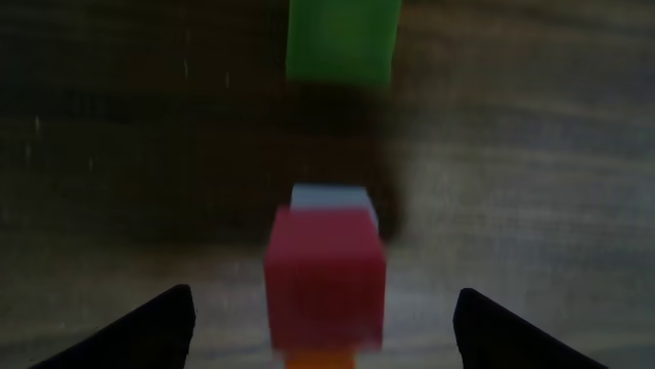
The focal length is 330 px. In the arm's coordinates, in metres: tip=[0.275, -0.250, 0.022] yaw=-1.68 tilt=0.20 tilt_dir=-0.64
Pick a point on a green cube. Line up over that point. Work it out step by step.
Green cube: pixel (342, 30)
Spot straight below the gripper: (317, 250)
Offset right in the image ≈ 0.006 m
Offset up in the image ≈ 0.075 m
Image right, in the arm's axes = (cos(yaw), sin(yaw)) = (cos(-1.68), sin(-1.68)) = (-0.109, -0.994)
Image up, in the arm's axes = (-sin(yaw), cos(yaw)) = (0.994, -0.109)
Move = offset right × image right + offset up × image up = 0.006 × (-0.109, -0.994) + 0.075 × (0.994, -0.109) = (0.074, -0.014) m
New position = tip + move = (0.275, -0.250) + (0.074, -0.014) = (0.349, -0.264) m
Length of the move = √(0.074² + (-0.014)²) = 0.075 m
Lined up already (within 0.02 m)? 0.075 ≥ 0.02, so no
